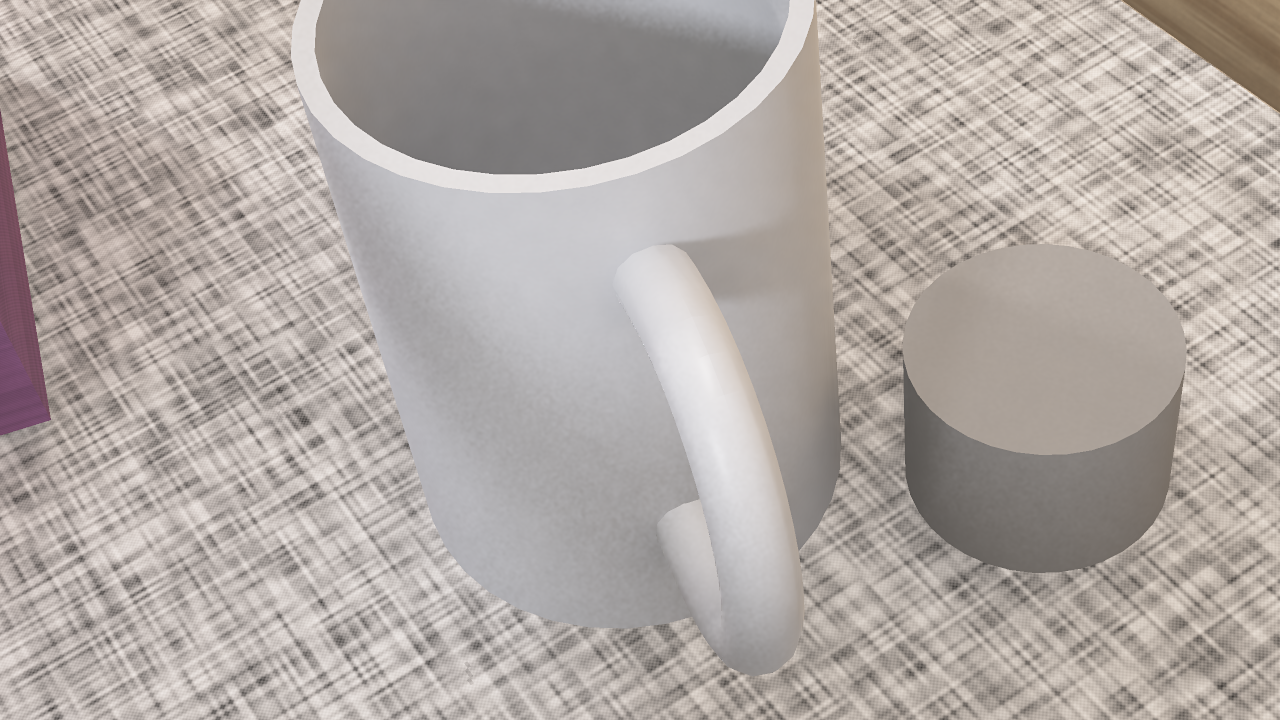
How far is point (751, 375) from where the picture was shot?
0.891 ft

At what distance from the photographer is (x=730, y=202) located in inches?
9.72

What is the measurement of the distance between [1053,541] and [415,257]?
104mm

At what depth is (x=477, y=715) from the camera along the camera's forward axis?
11.65 inches

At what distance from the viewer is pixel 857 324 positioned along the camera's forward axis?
0.34m

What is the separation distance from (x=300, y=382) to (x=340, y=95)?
0.08 meters

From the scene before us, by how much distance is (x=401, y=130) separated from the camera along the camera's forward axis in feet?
0.96

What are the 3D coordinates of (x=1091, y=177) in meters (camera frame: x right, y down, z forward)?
(0.077, -0.031, 0.352)

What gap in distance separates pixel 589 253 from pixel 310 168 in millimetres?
144

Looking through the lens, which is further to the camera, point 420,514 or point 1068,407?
point 420,514

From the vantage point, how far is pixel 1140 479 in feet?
0.95

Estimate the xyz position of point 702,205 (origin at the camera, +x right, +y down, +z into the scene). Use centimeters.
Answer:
(0.7, -1.8, 24.4)

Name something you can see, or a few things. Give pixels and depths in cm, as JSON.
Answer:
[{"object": "mug", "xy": [568, 277], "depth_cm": 24.6}]

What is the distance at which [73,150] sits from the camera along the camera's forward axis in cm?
38.6

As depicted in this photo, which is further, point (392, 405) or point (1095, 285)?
point (392, 405)

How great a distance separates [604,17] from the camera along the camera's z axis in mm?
296

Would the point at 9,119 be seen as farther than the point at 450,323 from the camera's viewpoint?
Yes

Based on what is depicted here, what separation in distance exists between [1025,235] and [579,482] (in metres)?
0.11
